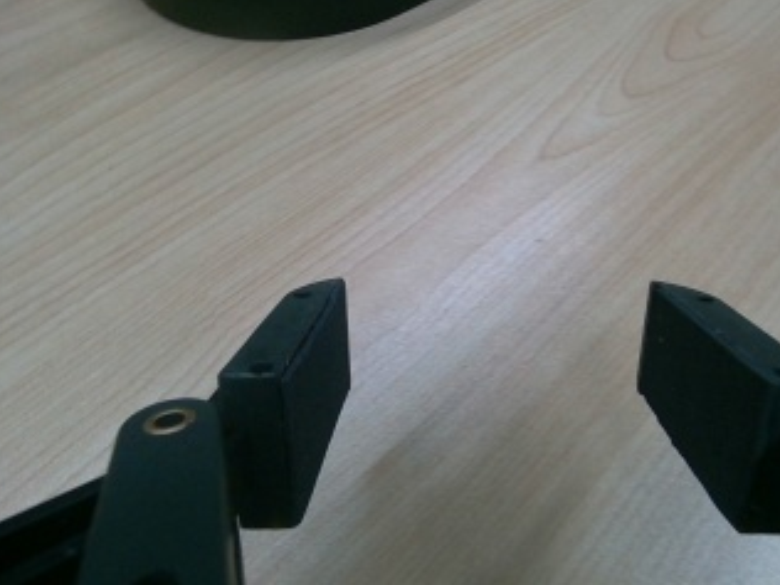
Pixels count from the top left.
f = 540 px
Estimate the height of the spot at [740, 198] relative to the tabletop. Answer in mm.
It's 0 mm up.

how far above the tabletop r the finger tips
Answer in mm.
The drop is 22 mm.

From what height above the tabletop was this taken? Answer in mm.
It's 121 mm up.

